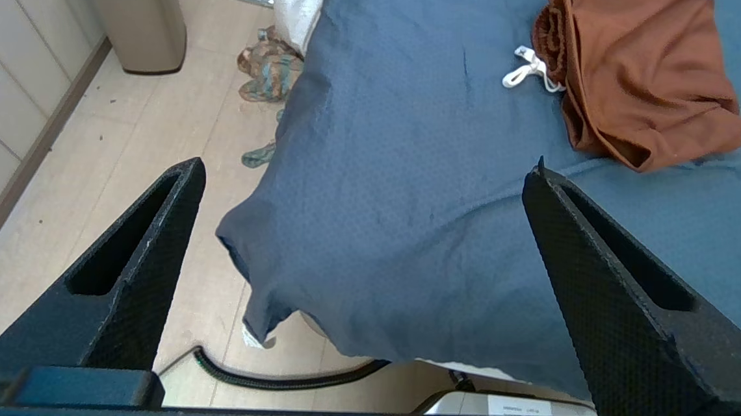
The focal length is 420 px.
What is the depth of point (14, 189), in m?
0.816
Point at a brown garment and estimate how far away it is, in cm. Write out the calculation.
Location: (636, 60)
Endpoints: (549, 75), (717, 33)
Apparent size = sqrt((717 - 549)^2 + (75 - 33)^2) = 173 px
Actual size ≈ 19.1 cm
Depth = focal length * actual size / apparent size = 420 * 19.1 / 173 = 46.4 cm
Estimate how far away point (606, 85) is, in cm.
44.3
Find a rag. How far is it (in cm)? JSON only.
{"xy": [271, 71], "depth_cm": 113.8}
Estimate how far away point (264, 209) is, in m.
0.433
